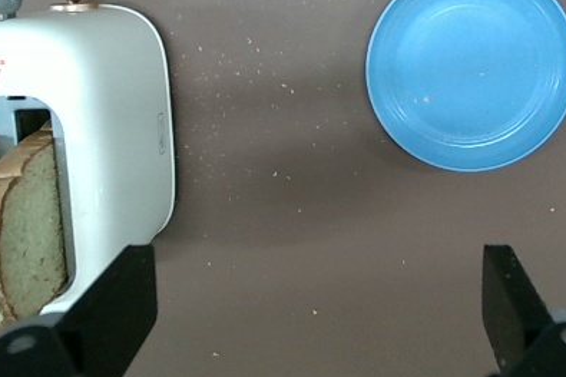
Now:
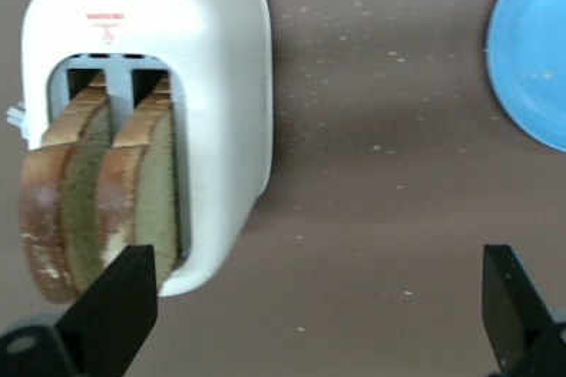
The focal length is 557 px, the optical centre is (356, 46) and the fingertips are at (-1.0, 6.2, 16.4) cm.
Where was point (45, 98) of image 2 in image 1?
out of view
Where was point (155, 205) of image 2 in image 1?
[31, 232]
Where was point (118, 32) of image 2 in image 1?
out of view
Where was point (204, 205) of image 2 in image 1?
[85, 231]
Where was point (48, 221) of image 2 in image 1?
out of view
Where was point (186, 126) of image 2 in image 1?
[66, 159]
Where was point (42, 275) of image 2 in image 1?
out of view
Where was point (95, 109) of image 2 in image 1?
out of view
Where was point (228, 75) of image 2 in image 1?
[108, 111]
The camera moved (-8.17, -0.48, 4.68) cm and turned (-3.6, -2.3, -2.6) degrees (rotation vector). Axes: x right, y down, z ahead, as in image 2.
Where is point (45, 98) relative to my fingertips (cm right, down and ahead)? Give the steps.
Match in image 1: out of view, so can't triangulate
Estimated depth ≈ 34.6 cm
Right of the camera ≈ -19.5 cm
Down from the camera ≈ 3.3 cm
Offset = (right, down, depth) - fingertips = (-19.5, 3.3, 34.6) - (-1.0, 6.2, 16.4) = (-18.5, -2.9, 18.2) cm
Between the fingers? no
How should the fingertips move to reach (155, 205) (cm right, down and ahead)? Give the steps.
Match in image 1: (31, 232)
Lens distortion: small
Corrected for the turn = (31, 232) rotated by (3.6, 2.3, 2.6) degrees = (59, 177)
Shift in x = 59 - 155 = -96 px
Pixels from centre = 59 - 356 = -297 px
Depth = (focal length × move right - pixels from centre × move ahead) / shift = (557 × (-8.17) - (-297) × 4.68) / (-96) = (-4550.69 - (-1389.96)) / (-96) = -3160.73 / (-96) = 32.9 cm
Right of the camera = (x - centre x) × depth / focal length = (155 - 356) × 32.9 / 557 = -11.9 cm
Down from the camera = (y - centre y) × depth / focal length = (205 - 46) × 32.9 / 557 = 9.4 cm
Offset = (right, down, depth) - fingertips = (-11.9, 9.4, 32.9) - (-1.0, 6.2, 16.4) = (-10.9, 3.2, 16.5) cm
Between the fingers? no
